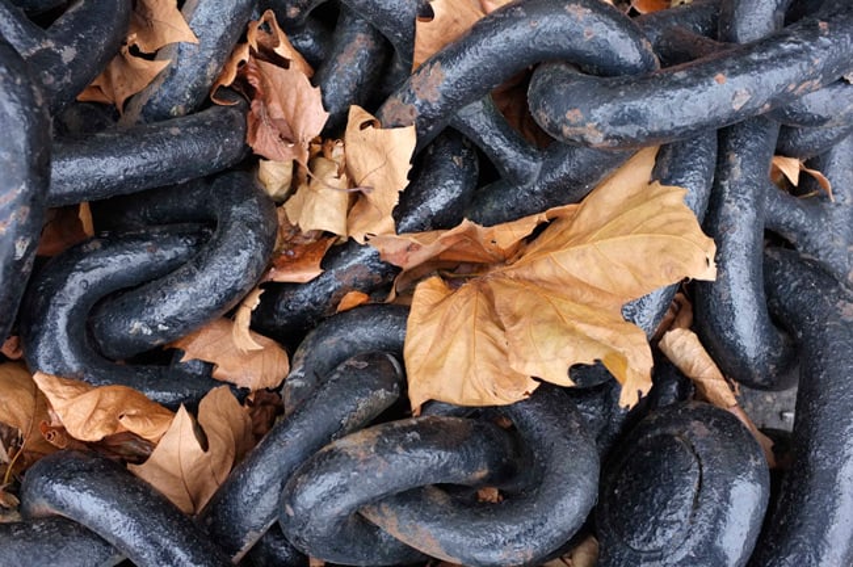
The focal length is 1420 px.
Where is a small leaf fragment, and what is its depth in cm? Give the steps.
Pixel: (103, 408)
Endpoints: (33, 379), (168, 425)
Span in the image = sqrt((168 - 33)^2 + (425 - 379)^2) = 143 px
Physical span: about 7.0 cm
Distance = focal length * physical span / span in the image = 1420 * 7.0 / 143 = 69.5 cm
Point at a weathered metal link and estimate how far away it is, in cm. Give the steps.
Pixel: (365, 261)
Endpoints: (270, 335), (475, 154)
Span in the image = sqrt((475 - 270)^2 + (335 - 154)^2) = 273 px
Physical span: about 14.2 cm
Distance = focal length * physical span / span in the image = 1420 * 14.2 / 273 = 73.9 cm
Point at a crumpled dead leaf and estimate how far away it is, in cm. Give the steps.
Pixel: (559, 298)
Endpoints: (410, 390), (693, 217)
Span in the image = sqrt((693 - 410)^2 + (390 - 217)^2) = 332 px
Physical span: about 15.8 cm
Distance = focal length * physical span / span in the image = 1420 * 15.8 / 332 = 67.6 cm
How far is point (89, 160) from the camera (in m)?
0.664
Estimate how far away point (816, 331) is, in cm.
68.4
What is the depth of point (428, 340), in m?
0.685
